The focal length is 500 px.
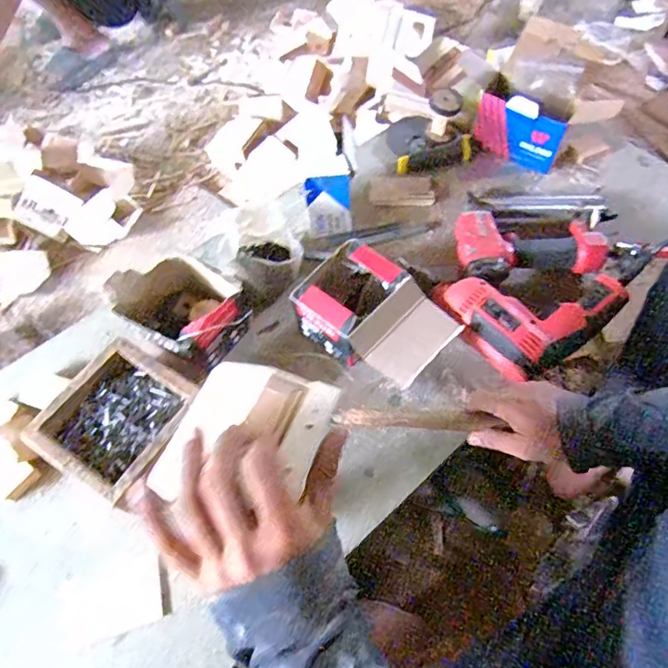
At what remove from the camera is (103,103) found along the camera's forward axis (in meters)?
1.394

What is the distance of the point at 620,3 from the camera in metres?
1.347

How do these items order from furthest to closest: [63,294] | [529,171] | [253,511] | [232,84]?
[232,84], [63,294], [529,171], [253,511]

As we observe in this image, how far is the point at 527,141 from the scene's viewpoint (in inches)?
29.18

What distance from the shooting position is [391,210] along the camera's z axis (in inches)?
29.75

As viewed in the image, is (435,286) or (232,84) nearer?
(435,286)

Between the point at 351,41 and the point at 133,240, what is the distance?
2.170ft

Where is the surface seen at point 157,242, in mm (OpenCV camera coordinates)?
(-363, -189, 1073)

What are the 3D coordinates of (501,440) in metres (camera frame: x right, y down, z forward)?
(0.172, 0.109, 0.495)

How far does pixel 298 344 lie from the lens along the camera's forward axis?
64.2 centimetres

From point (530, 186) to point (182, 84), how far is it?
3.521ft

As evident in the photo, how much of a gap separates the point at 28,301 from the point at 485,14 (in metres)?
1.354

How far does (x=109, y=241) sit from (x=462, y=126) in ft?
2.409

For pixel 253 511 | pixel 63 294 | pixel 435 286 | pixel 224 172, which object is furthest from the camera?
pixel 224 172

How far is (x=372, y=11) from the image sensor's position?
109.8cm

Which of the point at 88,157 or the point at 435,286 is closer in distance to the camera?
the point at 435,286

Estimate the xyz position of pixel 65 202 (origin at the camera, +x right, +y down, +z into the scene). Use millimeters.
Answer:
(-550, -270, 1084)

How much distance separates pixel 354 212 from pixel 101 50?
115.3cm

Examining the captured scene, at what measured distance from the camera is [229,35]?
4.768ft

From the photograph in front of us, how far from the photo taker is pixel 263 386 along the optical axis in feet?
1.176

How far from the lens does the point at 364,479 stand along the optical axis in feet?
1.853

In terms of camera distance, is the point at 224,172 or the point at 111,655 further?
the point at 224,172

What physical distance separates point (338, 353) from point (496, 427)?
21.7 cm
